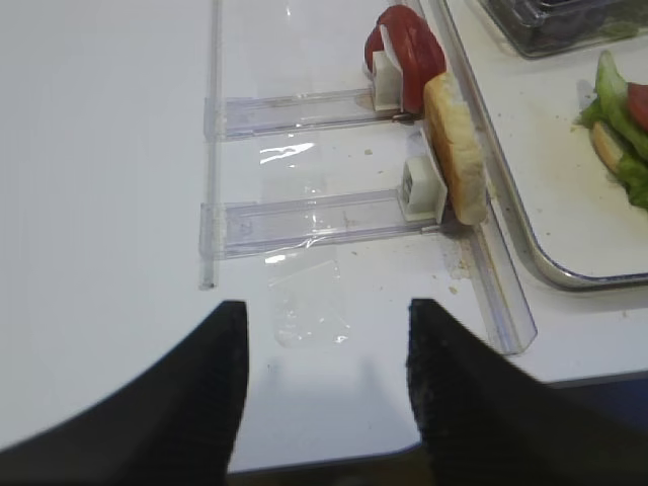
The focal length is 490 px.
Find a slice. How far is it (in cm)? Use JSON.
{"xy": [453, 136], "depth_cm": 25.4}
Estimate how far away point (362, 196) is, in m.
0.338
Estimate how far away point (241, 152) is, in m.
0.364
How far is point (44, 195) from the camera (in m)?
0.348
